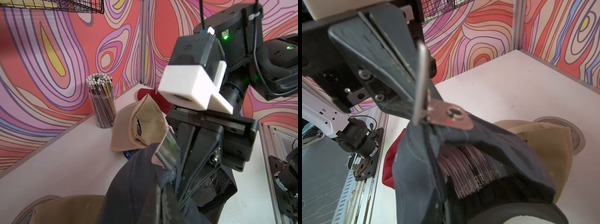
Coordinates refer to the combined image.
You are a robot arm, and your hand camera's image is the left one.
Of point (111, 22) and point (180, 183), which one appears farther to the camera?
point (111, 22)

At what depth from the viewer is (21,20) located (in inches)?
13.18

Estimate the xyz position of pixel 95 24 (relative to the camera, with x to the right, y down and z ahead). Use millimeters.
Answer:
(-202, -312, 489)

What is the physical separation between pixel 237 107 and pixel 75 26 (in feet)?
1.737

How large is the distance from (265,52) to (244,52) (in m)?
0.028

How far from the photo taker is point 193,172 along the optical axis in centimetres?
11.9

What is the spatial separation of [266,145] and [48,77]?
85.9 cm

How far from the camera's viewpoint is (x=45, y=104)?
443 mm

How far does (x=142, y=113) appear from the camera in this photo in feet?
1.610

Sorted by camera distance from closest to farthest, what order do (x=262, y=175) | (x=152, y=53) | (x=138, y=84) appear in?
(x=262, y=175)
(x=152, y=53)
(x=138, y=84)

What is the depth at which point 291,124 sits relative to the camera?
538 millimetres

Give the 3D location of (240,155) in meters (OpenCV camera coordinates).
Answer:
(0.101, 0.045, 0.130)

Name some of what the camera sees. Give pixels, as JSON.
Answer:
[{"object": "lifted grey cap", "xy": [134, 184]}]

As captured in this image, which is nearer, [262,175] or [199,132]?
[199,132]

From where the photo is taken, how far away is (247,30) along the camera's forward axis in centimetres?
14.1

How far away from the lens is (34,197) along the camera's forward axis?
13.73 inches

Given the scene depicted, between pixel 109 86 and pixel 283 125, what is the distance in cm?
81.3

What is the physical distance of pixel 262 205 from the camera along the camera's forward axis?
0.338 metres
